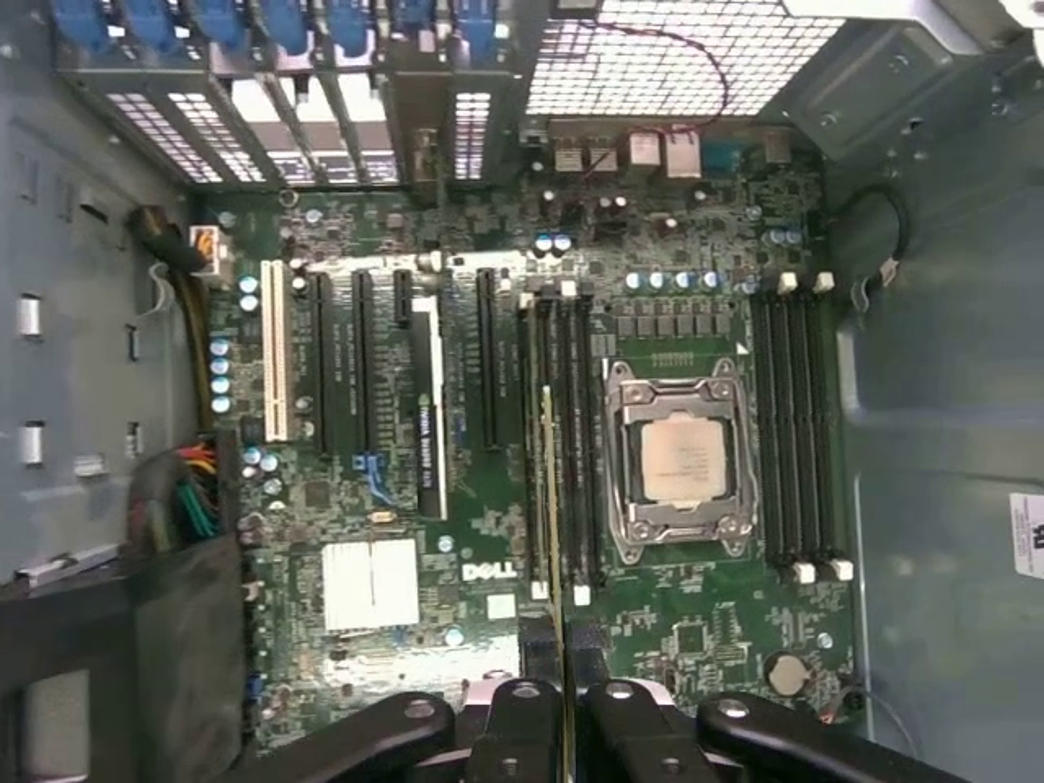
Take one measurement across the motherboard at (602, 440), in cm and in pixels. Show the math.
Actual size: about 30.1 cm
Edge pixels: (242, 469), (834, 423)
Apparent size = sqrt((834 - 242)^2 + (469 - 423)^2) = 594 px
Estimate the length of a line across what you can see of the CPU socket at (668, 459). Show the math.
Actual size: about 7.7 cm
Edge pixels: (605, 463), (751, 455)
Apparent size = sqrt((751 - 605)^2 + (463 - 455)^2) = 146 px
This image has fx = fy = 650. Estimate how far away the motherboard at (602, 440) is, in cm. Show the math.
Depth = focal length * actual size / apparent size = 650 * 30.1 / 594 = 32.9 cm
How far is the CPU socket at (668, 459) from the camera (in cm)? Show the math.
Depth = focal length * actual size / apparent size = 650 * 7.7 / 146 = 34.3 cm
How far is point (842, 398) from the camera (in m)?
0.344
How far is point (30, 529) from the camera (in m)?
0.188
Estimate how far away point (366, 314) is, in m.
0.320
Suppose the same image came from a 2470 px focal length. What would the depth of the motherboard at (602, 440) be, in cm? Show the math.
Depth = focal length * actual size / apparent size = 2470 * 30.1 / 594 = 125.2 cm
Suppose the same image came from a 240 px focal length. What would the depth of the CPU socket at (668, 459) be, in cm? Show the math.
Depth = focal length * actual size / apparent size = 240 * 7.7 / 146 = 12.7 cm
